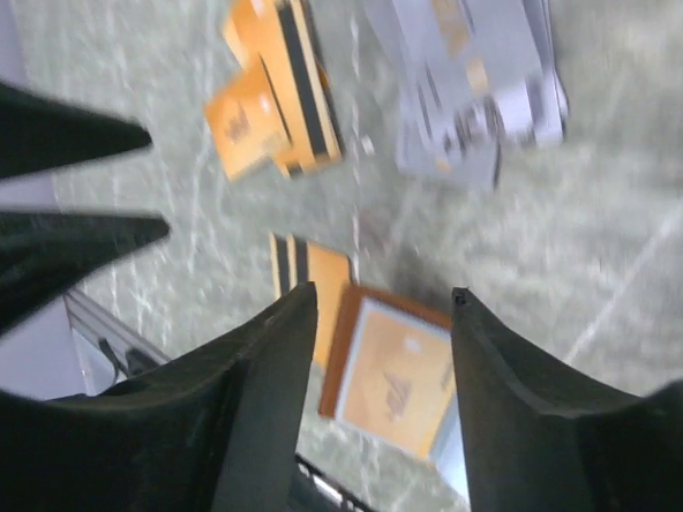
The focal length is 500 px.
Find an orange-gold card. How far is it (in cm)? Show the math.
Pixel: (246, 125)
Opposite edges: (232, 82), (260, 162)
Size in the image = sqrt((260 - 232)^2 + (162 - 82)^2) = 85 px
Actual size: about 5.3 cm
Distance = focal length * actual size / size in the image = 500 * 5.3 / 85 = 31.2 cm
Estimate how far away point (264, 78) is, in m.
0.290
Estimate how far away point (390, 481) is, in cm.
32.8
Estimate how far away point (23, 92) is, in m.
0.171
